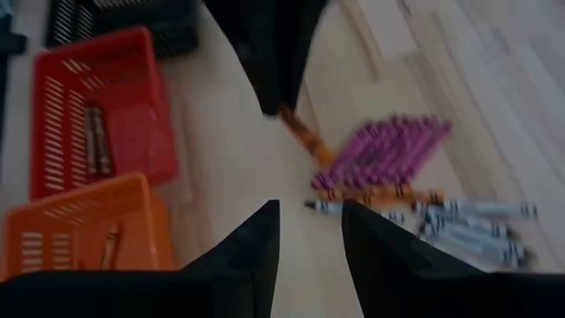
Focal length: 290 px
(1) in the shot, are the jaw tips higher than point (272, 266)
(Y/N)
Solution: Y
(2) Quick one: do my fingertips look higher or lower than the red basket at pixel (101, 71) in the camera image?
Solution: lower
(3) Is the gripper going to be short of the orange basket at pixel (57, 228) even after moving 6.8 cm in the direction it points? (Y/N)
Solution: Y
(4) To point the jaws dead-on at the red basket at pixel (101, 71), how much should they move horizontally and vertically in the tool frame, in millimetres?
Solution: left: 203 mm; up: 38 mm
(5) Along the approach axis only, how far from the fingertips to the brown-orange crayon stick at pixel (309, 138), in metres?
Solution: approx. 0.058 m
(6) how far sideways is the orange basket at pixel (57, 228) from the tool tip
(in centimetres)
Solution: left: 21.1 cm
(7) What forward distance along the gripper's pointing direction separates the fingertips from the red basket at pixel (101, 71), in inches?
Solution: approx. 8.6 in
